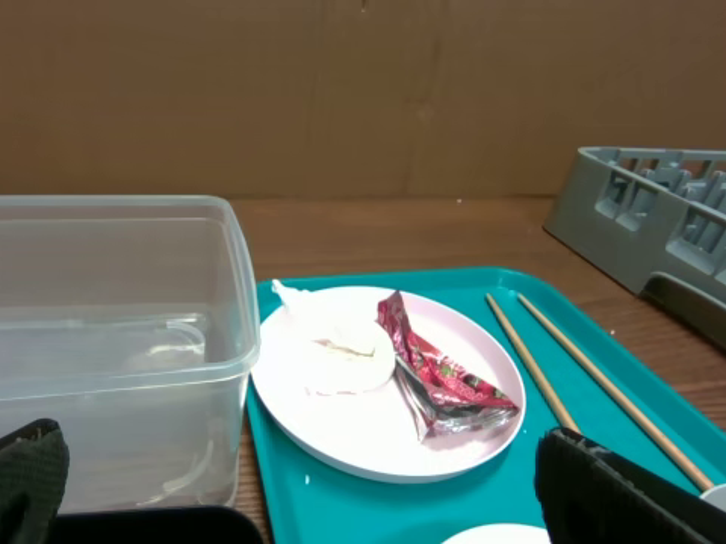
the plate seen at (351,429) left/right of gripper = right
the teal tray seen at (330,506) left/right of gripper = right
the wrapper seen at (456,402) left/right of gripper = right
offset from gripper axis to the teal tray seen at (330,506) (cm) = 1.5 to the right, 15.8 down
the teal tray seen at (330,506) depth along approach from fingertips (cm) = 11.1
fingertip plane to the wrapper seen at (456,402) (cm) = 16.7
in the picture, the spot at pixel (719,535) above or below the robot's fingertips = below
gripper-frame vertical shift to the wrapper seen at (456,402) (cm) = 13.3 down
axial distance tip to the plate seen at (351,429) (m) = 0.161
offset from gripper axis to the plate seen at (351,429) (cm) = 3.0 to the right, 15.0 down
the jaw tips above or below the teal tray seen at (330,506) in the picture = above
